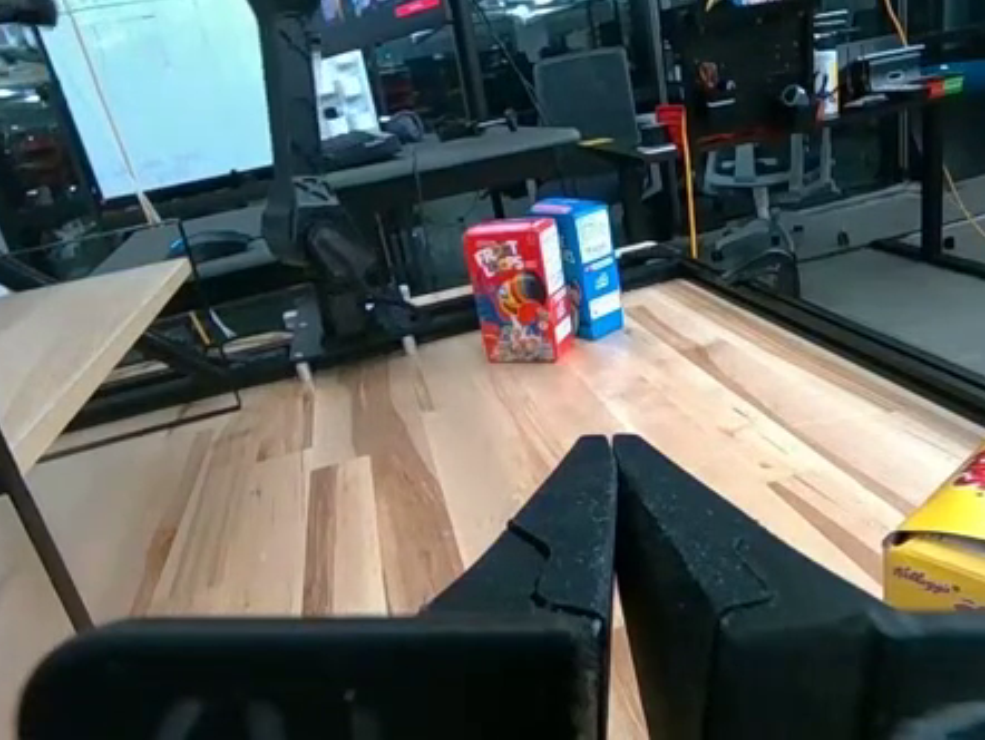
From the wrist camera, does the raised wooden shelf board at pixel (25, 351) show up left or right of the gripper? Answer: Left
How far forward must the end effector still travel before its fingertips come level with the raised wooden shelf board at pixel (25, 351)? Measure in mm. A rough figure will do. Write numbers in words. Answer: Two hundred eighty-three millimetres
